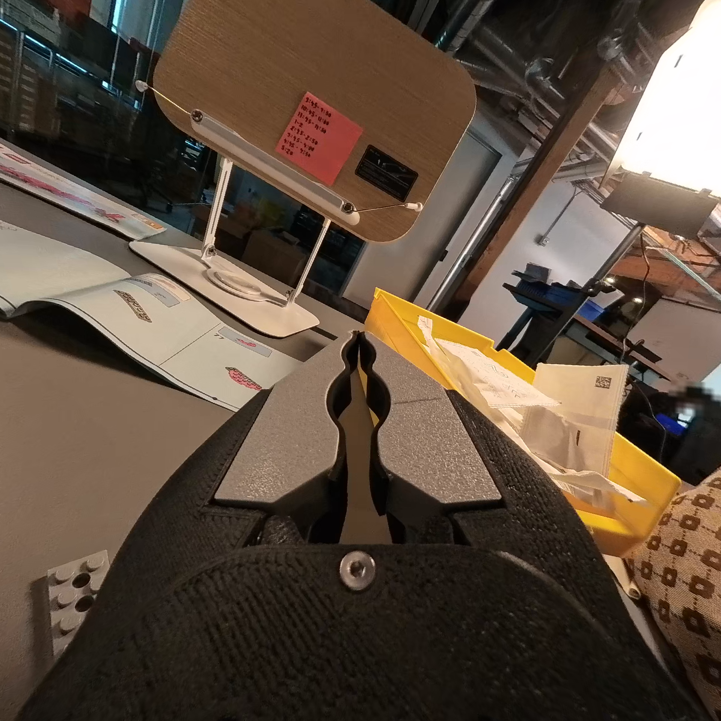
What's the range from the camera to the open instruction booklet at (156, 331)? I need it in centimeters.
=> 23.3 centimetres
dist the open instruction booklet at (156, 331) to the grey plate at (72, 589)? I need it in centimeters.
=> 17.4 centimetres
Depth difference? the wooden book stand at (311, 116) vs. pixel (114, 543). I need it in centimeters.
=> 23.6 centimetres
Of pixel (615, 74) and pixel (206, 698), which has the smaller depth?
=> pixel (206, 698)
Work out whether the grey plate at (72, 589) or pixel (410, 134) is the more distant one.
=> pixel (410, 134)
